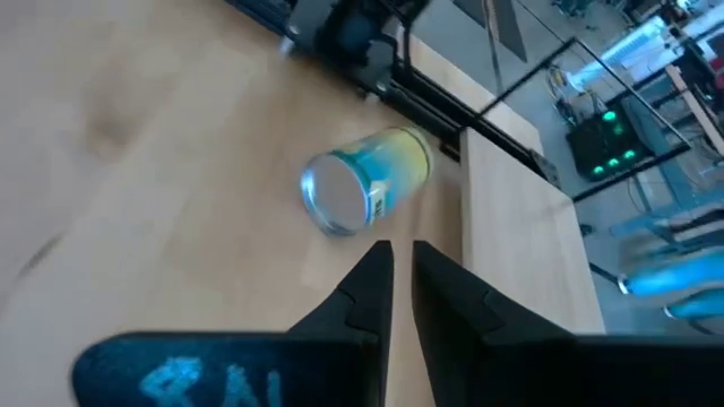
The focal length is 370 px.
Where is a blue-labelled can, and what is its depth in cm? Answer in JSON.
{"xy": [360, 176], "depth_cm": 26.2}
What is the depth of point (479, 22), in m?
3.517
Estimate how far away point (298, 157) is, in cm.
32.3
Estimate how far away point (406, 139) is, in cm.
31.8
